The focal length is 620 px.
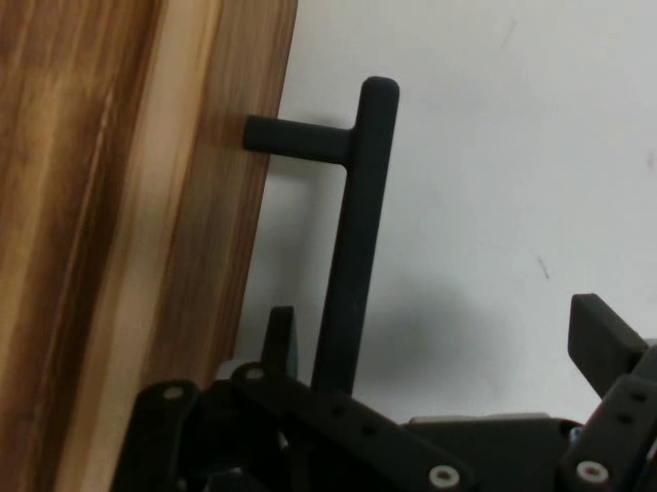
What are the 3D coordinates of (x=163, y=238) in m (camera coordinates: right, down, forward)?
(-0.039, -0.002, 0.148)

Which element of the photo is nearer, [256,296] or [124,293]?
[124,293]

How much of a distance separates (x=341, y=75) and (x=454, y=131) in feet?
0.189

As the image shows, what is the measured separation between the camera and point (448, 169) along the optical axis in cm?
27.6

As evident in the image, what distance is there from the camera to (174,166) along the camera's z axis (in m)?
0.150

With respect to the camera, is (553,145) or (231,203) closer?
(231,203)

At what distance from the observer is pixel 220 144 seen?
0.180m

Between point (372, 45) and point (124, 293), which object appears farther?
point (372, 45)

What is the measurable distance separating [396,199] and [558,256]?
0.073 metres

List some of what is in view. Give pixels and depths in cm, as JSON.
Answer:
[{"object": "handle bar", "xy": [353, 226], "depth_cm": 20.5}]

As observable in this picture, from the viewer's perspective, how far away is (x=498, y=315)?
26.5 centimetres

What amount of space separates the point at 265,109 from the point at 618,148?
0.505ft

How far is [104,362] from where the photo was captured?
0.146 metres

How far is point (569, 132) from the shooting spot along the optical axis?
27.6 centimetres

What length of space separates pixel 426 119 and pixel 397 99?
2.71 inches

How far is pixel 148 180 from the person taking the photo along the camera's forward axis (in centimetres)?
15.0

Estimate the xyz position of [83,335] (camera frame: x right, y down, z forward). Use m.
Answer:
(-0.057, 0.021, 0.146)

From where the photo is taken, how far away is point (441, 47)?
28.4 centimetres
